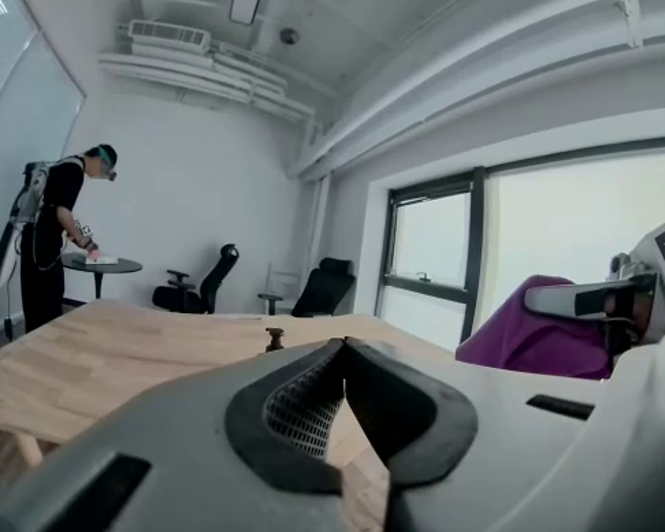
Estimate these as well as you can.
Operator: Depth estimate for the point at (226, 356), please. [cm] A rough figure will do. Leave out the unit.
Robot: 56
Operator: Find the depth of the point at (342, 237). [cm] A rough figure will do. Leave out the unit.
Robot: 217
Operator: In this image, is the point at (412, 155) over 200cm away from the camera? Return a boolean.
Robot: false
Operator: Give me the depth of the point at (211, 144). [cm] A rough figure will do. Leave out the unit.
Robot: 200
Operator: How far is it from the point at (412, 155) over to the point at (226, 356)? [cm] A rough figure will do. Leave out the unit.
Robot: 167
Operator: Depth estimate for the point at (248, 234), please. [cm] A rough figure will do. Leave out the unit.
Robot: 236
